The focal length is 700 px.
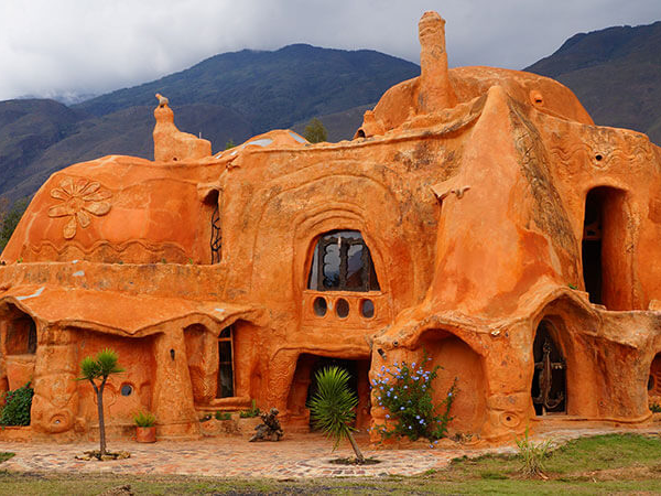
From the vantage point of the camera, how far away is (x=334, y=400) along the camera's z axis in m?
11.5

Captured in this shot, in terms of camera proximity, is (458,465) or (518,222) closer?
(458,465)

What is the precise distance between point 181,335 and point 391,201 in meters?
6.00

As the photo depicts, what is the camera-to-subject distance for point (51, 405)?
15.8 meters

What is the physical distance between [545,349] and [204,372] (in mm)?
8098

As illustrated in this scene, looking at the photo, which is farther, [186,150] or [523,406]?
[186,150]

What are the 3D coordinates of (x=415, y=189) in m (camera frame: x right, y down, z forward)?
(2.07, -1.43, 16.82)

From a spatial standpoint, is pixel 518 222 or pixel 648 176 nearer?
pixel 518 222

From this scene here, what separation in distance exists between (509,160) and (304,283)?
257 inches

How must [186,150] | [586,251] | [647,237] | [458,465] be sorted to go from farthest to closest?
1. [186,150]
2. [586,251]
3. [647,237]
4. [458,465]

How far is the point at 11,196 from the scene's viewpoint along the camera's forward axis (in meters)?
80.9

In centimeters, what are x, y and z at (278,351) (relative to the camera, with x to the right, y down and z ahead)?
(-133, 264, 1797)

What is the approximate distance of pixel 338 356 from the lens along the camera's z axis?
17763mm

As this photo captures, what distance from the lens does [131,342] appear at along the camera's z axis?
16736 mm

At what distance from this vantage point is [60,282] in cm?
1722

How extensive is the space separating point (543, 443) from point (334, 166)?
9.09 metres

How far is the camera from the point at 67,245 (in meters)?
19.1

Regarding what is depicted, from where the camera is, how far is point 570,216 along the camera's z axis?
16.0 meters

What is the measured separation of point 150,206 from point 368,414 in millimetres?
8327

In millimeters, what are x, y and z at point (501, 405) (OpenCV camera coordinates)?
(3066, 2810, 12357)

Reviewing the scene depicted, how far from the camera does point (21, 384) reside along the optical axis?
16.9m

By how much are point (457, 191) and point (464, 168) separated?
2.19ft

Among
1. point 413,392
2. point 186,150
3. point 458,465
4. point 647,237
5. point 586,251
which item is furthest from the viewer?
point 186,150
